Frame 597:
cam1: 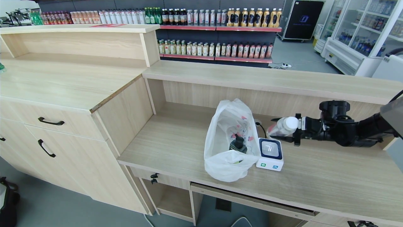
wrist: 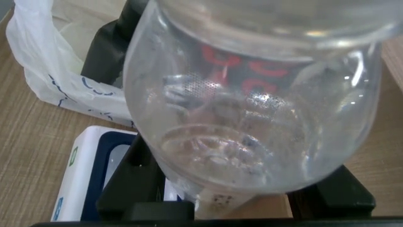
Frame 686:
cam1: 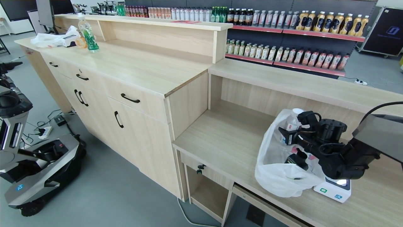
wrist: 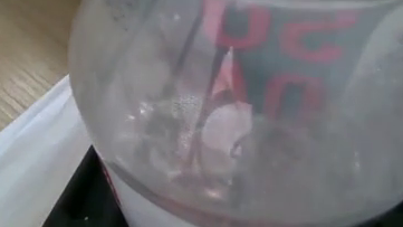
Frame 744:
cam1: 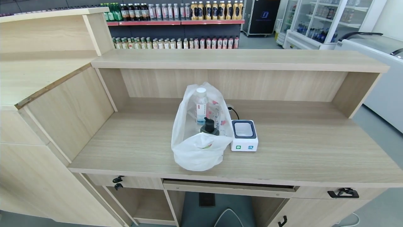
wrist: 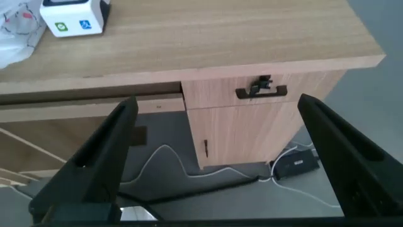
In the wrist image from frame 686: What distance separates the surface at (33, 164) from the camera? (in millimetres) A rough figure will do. 207
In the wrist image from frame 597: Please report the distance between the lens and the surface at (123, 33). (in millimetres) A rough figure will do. 214
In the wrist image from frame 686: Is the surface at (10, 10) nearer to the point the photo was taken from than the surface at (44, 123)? no
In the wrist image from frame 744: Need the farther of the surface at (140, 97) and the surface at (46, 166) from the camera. surface at (46, 166)
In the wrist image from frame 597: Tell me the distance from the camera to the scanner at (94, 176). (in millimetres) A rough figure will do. 207
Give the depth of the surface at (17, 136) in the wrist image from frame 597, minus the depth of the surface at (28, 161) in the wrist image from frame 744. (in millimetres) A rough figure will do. -579
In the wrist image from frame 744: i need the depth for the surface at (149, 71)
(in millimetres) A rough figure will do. 327
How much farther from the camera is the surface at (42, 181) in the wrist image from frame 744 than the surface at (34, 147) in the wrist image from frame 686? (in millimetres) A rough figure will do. 657
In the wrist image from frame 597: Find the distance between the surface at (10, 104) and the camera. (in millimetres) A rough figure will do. 224
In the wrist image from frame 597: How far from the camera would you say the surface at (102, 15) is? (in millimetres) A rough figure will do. 321
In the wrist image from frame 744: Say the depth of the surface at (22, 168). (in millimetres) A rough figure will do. 787
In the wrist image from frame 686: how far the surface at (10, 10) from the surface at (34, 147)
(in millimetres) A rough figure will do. 125
